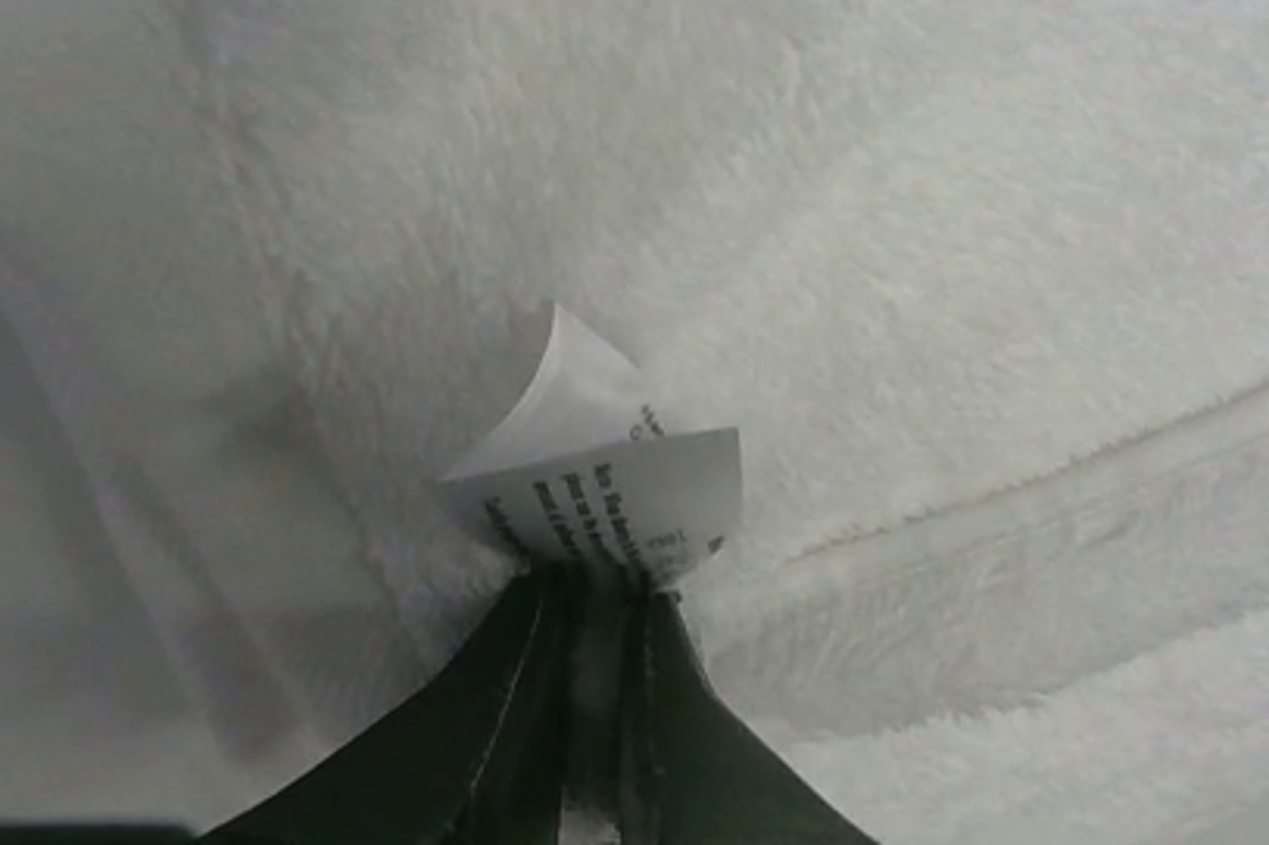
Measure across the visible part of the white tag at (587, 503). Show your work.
True span ≈ 2.2 cm
Endpoints: (547, 563), (654, 406)
Span in the image = √((654 - 547)² + (563 - 406)²) = 190 px
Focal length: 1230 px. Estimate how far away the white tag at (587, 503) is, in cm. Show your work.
Distance from the camera = focal length × true span / span in the image = 1230 × 2.2 / 190 = 14.2 cm
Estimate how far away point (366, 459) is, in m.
0.134
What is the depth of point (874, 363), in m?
0.150
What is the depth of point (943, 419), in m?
0.157
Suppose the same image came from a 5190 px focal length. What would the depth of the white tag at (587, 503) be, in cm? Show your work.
Distance from the camera = focal length × true span / span in the image = 5190 × 2.2 / 190 = 60.1 cm
